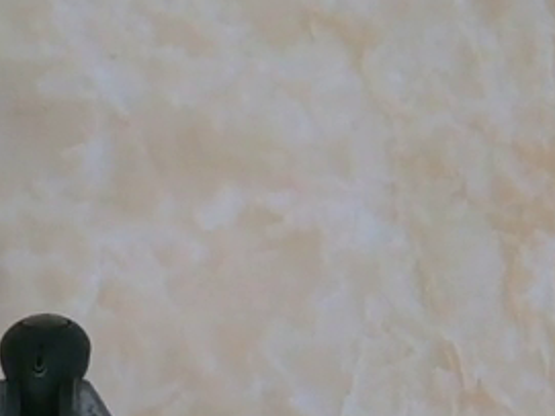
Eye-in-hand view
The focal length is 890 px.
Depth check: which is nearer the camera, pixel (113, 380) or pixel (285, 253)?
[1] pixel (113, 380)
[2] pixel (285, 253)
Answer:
1
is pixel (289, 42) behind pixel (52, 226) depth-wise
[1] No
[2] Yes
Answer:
2
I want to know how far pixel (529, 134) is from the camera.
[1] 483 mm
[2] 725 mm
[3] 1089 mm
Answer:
1
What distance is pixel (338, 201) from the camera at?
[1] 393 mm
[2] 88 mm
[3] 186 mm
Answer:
1
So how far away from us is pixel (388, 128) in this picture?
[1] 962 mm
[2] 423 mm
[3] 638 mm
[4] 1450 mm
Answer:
2
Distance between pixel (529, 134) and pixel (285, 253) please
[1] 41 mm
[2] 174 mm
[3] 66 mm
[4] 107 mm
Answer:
2
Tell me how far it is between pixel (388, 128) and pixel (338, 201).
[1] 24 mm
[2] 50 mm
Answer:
2
